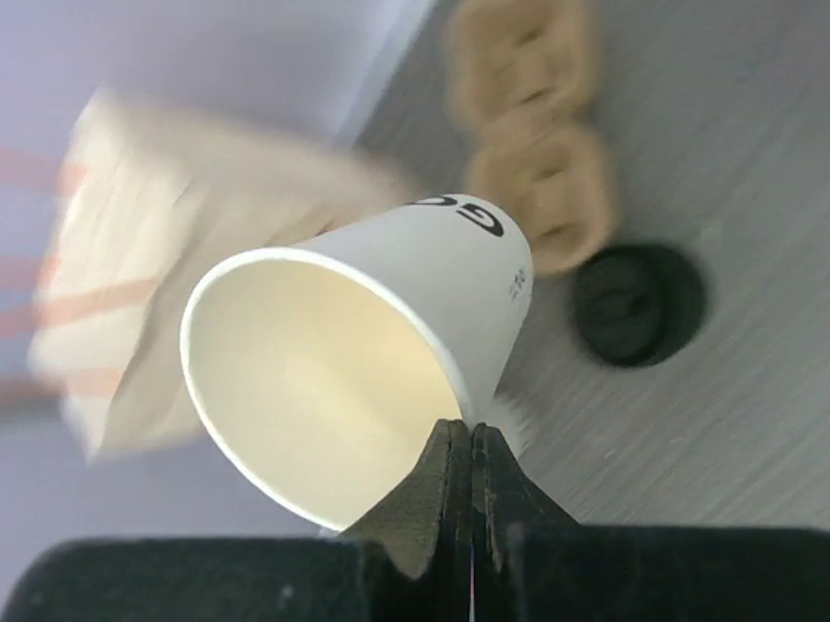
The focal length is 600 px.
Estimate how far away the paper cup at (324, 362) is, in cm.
18.3
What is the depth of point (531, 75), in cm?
46.1
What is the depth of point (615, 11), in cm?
45.9
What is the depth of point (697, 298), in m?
0.428
